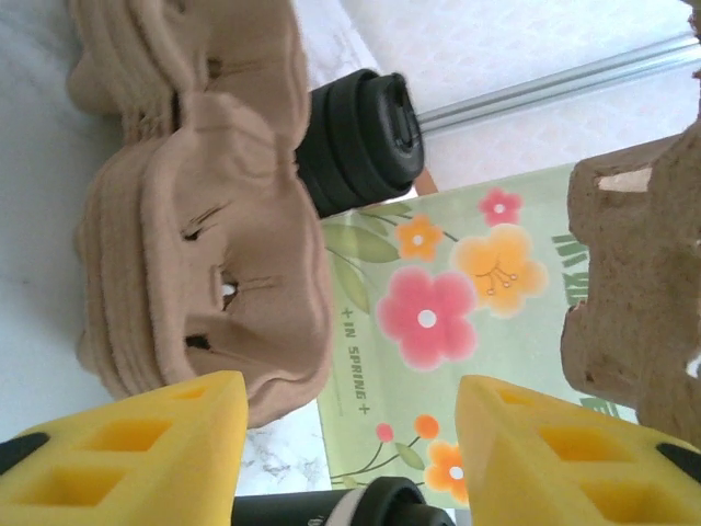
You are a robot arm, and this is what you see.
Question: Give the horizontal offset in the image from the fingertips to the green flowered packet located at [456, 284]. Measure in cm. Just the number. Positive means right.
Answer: 6.4

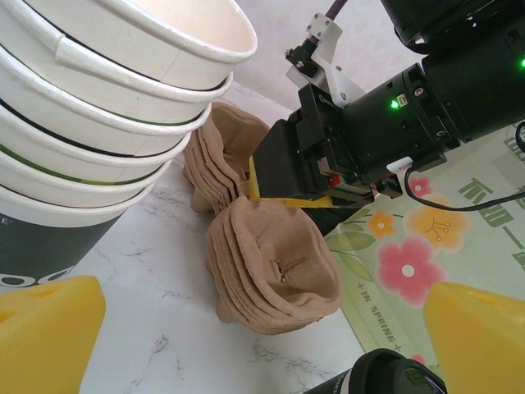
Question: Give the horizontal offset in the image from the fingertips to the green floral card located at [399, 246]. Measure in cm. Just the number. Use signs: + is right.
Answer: 13.6

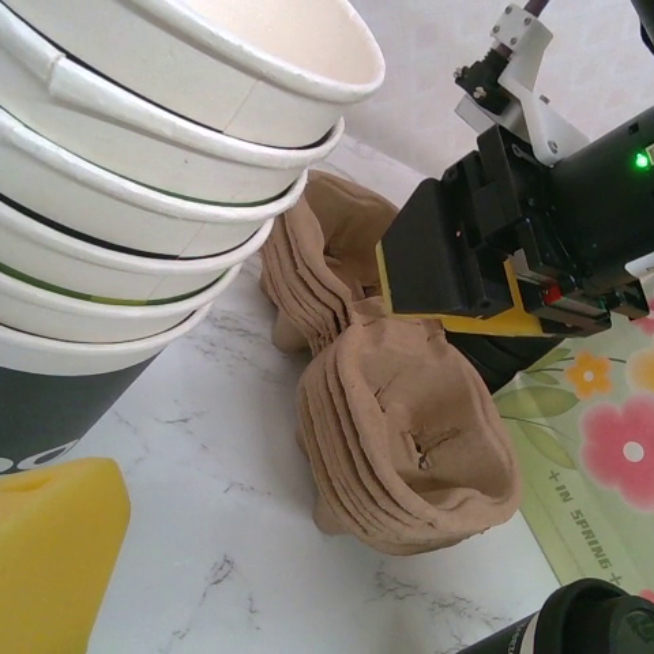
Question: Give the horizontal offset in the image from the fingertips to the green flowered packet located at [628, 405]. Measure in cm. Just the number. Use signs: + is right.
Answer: 14.1

